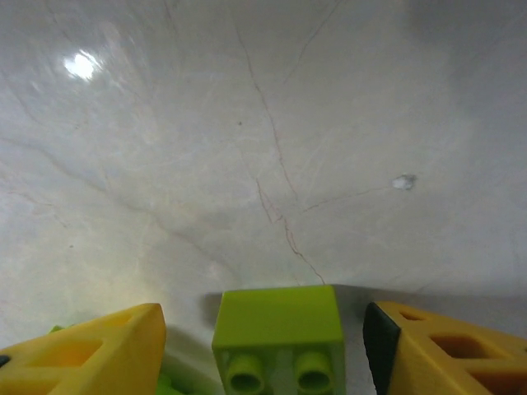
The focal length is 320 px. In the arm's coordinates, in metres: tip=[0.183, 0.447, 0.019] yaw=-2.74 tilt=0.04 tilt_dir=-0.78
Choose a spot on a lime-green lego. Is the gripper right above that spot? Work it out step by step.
Lime-green lego: pixel (278, 317)
Going straight down, the gripper lands at: (264, 320)
Gap right in the image ≈ 0.004 m
Gap up in the image ≈ 0.008 m
Image right, in the arm's axes = (cos(yaw), sin(yaw)) = (cos(-2.74), sin(-2.74)) = (-0.920, -0.391)
Image up, in the arm's axes = (-sin(yaw), cos(yaw)) = (0.391, -0.920)
Move = gap right × image right + gap up × image up = 0.004 × (-0.920, -0.391) + 0.008 × (0.391, -0.920) = (-0.001, -0.009) m
Target = tip + move = (0.183, 0.447) + (-0.001, -0.009) = (0.182, 0.438) m
Length of the move = √((-0.001)² + (-0.009)²) = 0.009 m
Lined up (within 0.02 m)? 0.009 < 0.02, so yes
